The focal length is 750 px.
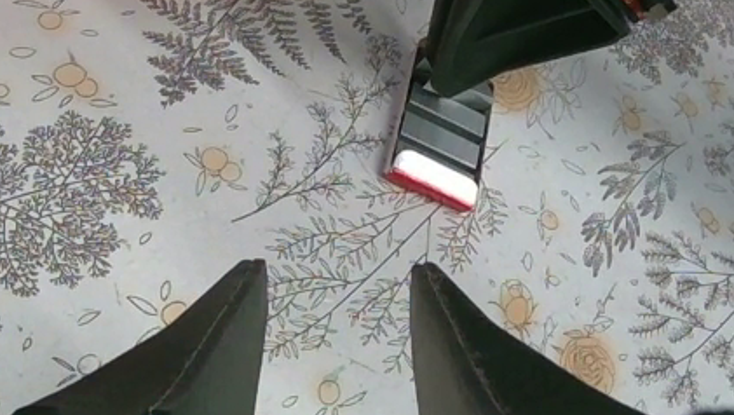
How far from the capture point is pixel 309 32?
32.1cm

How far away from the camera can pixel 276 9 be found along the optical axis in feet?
1.043

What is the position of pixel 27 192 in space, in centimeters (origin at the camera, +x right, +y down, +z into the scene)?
(-11.2, -0.5, 24.4)

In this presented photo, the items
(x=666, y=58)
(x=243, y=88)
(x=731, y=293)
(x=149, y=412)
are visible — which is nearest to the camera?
(x=149, y=412)

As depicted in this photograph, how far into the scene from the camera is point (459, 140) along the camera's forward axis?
1.051 ft

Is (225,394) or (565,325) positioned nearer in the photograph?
(225,394)

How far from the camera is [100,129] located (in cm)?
26.3

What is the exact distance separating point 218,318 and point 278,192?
177 millimetres

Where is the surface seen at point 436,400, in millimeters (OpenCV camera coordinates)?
(10, 27, 106)

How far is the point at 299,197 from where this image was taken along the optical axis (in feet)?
0.938

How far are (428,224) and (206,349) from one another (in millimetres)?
215

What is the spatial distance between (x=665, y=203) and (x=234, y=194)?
0.216 meters

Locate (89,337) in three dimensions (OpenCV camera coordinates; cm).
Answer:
(-8.7, 4.1, 23.5)

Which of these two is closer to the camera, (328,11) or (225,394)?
(225,394)

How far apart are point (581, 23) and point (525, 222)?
0.299 ft

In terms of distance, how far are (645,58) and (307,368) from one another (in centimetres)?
26.7

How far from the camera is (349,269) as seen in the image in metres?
0.283

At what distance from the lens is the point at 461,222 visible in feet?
1.029

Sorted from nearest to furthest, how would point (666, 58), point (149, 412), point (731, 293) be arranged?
point (149, 412), point (731, 293), point (666, 58)

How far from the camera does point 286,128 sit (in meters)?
0.296

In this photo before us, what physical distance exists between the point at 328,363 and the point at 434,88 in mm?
120

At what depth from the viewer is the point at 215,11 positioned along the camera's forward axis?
0.999ft

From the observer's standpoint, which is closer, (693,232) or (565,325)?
(565,325)
